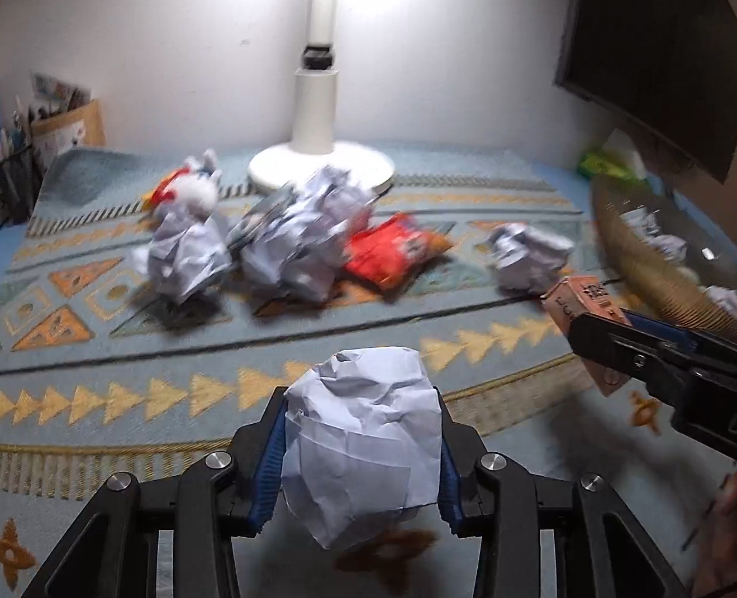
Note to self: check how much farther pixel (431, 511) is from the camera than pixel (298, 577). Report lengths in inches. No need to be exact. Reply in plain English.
The gap is 1 in.
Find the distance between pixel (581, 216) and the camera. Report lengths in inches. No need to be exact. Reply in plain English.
That's 15 in.
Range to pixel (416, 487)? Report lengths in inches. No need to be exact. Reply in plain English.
Around 3 in.
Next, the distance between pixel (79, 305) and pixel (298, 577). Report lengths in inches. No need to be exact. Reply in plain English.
Looks like 9 in.
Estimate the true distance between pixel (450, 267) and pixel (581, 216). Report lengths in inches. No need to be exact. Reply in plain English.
Straight line: 11 in.
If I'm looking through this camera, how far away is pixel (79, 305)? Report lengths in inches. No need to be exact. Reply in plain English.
Close to 7 in.
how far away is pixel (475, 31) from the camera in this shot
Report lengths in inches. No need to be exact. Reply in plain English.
I'd say 14 in.
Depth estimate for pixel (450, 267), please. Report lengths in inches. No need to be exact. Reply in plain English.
Looks like 10 in.
